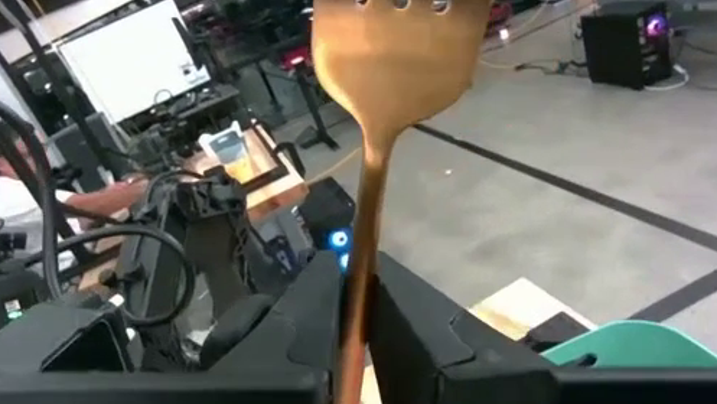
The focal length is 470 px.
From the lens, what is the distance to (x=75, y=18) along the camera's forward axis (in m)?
4.12

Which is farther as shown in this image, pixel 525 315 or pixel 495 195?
pixel 495 195

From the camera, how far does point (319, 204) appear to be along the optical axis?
2136 mm

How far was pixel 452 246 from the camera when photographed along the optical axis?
2391 mm

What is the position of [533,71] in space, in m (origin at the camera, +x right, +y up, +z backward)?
(1.499, 1.133, -4.183)

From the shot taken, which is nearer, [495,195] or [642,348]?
[642,348]

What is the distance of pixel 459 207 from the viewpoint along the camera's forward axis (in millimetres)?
2686

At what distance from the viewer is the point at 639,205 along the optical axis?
2186mm

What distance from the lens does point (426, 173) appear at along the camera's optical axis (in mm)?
3191

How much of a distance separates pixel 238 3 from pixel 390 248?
3.29 m

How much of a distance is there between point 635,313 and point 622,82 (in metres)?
2.14

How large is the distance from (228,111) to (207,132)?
26.6 centimetres

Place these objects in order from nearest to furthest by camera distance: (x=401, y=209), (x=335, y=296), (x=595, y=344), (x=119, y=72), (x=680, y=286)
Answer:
(x=335, y=296) → (x=595, y=344) → (x=680, y=286) → (x=401, y=209) → (x=119, y=72)

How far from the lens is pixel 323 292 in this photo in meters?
0.08

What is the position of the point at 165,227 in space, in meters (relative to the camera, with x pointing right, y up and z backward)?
(-0.158, -0.020, -0.370)

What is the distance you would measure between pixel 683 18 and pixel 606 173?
1.61m

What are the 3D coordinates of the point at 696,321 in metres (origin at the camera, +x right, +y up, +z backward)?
(1.072, -0.379, -1.593)

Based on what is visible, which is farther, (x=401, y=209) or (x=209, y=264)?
(x=401, y=209)

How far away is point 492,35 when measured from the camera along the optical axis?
5508mm

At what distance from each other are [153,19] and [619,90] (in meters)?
3.57

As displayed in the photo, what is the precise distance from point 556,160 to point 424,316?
9.583 feet

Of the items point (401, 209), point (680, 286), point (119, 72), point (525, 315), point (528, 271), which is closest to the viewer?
point (525, 315)

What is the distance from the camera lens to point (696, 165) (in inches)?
90.55
